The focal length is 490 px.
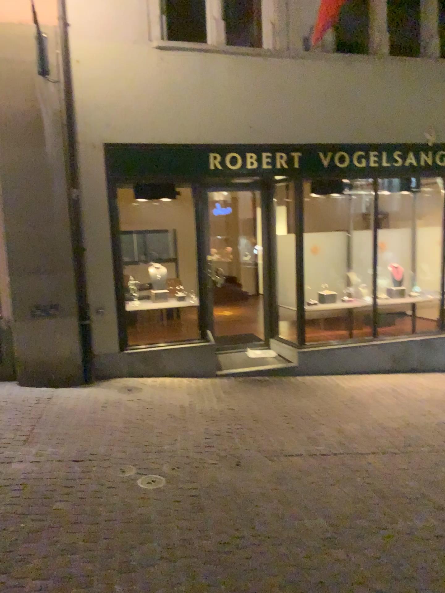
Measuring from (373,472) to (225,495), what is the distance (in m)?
1.21

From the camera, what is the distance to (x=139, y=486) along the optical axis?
3.35 metres

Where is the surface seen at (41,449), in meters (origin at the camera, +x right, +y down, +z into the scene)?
(-1.41, 1.25, 3.86)

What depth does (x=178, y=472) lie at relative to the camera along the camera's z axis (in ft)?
11.8

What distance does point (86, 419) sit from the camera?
4.53 metres

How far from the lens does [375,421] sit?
15.8 ft

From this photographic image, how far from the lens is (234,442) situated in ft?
13.8

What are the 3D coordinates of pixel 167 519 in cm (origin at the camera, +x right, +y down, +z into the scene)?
(-33, 138, 296)

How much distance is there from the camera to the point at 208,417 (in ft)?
15.7

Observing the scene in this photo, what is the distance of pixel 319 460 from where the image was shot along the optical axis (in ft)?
12.8

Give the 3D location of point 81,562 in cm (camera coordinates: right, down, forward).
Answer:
(-71, 138, 250)

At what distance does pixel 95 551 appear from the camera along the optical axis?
2598 millimetres

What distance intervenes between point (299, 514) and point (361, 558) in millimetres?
506

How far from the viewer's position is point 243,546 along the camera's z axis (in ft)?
8.92
